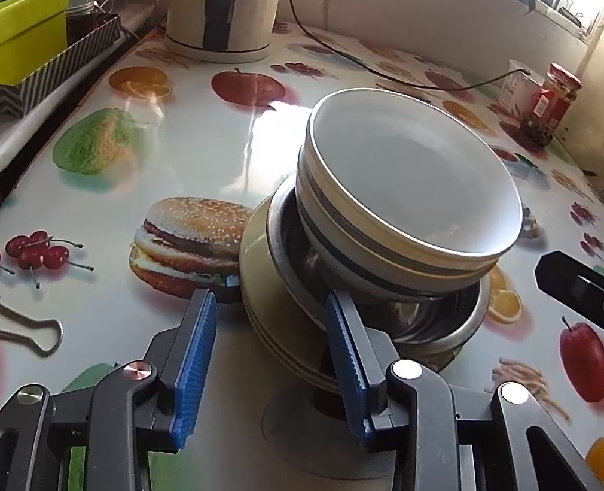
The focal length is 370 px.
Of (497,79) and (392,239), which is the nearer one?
(392,239)

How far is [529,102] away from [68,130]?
662 millimetres

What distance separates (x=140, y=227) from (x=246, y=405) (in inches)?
5.19

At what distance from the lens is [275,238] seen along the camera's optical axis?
168 mm

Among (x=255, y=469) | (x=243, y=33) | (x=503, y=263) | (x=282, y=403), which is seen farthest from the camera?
(x=243, y=33)

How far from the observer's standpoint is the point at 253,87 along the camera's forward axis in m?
0.37

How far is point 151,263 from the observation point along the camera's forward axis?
212 mm

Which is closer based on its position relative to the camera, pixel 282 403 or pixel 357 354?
pixel 357 354

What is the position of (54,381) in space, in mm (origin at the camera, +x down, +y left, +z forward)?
(75, 126, 151)

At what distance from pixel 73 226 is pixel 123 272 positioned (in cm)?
5.3

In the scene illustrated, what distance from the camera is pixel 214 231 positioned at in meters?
0.24

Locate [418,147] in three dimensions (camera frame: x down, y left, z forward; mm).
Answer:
(-52, -64, 188)

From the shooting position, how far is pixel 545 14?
52.6 cm

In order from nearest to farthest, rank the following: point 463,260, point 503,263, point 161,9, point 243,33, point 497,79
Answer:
point 463,260 < point 503,263 < point 243,33 < point 161,9 < point 497,79

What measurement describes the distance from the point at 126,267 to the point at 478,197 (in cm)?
20.4

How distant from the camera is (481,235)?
16.2 cm

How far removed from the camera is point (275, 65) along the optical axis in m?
0.42

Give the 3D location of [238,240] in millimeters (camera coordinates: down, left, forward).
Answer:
(-3, 42, 241)

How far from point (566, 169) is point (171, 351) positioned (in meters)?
0.64

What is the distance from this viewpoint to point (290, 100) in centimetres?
37.2

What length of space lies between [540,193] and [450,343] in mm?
356

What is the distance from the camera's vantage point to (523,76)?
501 mm

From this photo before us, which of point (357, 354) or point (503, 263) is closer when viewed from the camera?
point (357, 354)
